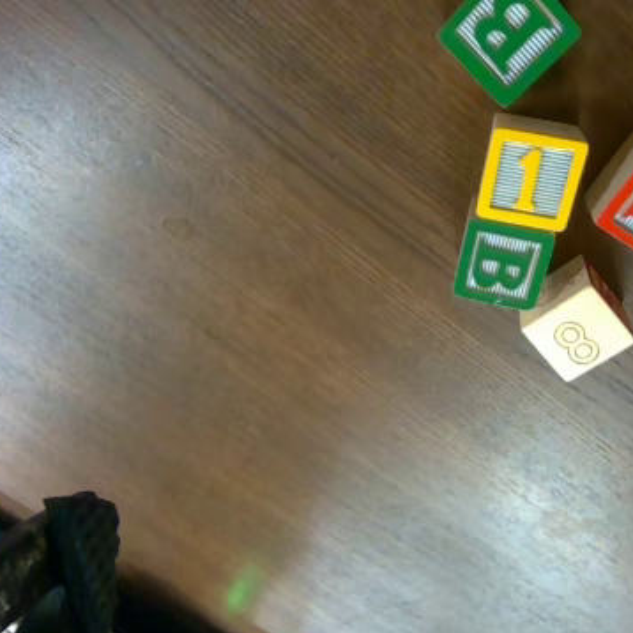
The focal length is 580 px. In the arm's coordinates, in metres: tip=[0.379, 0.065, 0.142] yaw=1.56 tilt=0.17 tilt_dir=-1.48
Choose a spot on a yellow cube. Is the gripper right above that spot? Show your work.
Yellow cube: at (536, 149)
Where the gripper would land: (453, 259)
Error right in the image ≈ 0.024 m
Error up in the image ≈ 0.039 m
Image right, in the arm's axes = (cos(yaw), sin(yaw)) = (cos(1.56), sin(1.56)) = (0.011, 1.000)
Image up, in the arm's axes = (-sin(yaw), cos(yaw)) = (-1.000, 0.011)
Move = error right · image right + error up · image up = 0.024 · (0.011, 1.000) + 0.039 · (-1.000, 0.011) = (-0.039, 0.024) m
Target = tip + move = (0.379, 0.065) + (-0.039, 0.024) = (0.340, 0.089) m
Distance to move = √((-0.039)² + 0.024²) = 0.046 m
Lined up (within 0.02 m)? 0.046 ≥ 0.02, so no
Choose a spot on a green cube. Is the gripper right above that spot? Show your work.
Green cube: at (506, 250)
Where the gripper would land: (453, 259)
Error right in the image ≈ 0.018 m
Error up in the image ≈ 0.005 m
Image right, in the arm's axes = (cos(yaw), sin(yaw)) = (cos(1.56), sin(1.56)) = (0.011, 1.000)
Image up, in the arm's axes = (-sin(yaw), cos(yaw)) = (-1.000, 0.011)
Move = error right · image right + error up · image up = 0.018 · (0.011, 1.000) + 0.005 · (-1.000, 0.011) = (-0.005, 0.018) m
Target = tip + move = (0.379, 0.065) + (-0.005, 0.018) = (0.374, 0.083) m
Distance to move = √((-0.005)² + 0.018²) = 0.019 m
Lined up (within 0.02 m)? 0.019 < 0.02, so yes
